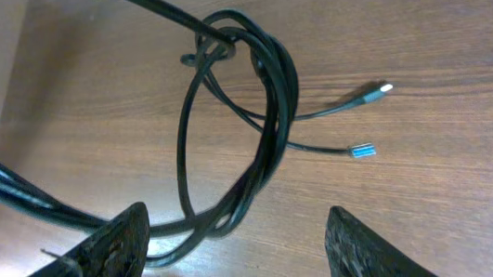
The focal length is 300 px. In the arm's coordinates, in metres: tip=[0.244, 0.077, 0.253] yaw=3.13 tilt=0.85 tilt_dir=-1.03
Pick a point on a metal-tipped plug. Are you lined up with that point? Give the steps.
Metal-tipped plug: at (363, 151)
Going straight down, the gripper lands at: (371, 201)
Error right in the image ≈ -0.003 m
Error up in the image ≈ 0.053 m
Image right, in the arm's axes = (cos(yaw), sin(yaw)) = (cos(3.13), sin(3.13)) = (-1.000, 0.012)
Image up, in the arm's axes = (-sin(yaw), cos(yaw)) = (-0.012, -1.000)
Move = error right * image right + error up * image up = -0.003 * (-1.000, 0.012) + 0.053 * (-0.012, -1.000) = (0.002, -0.053) m
Target = tip + move = (0.244, 0.077) + (0.002, -0.053) = (0.246, 0.024) m
Length of the move = sqrt(0.002^2 + (-0.053)^2) = 0.053 m
Lined up (within 0.02 m)? 0.053 >= 0.02, so no
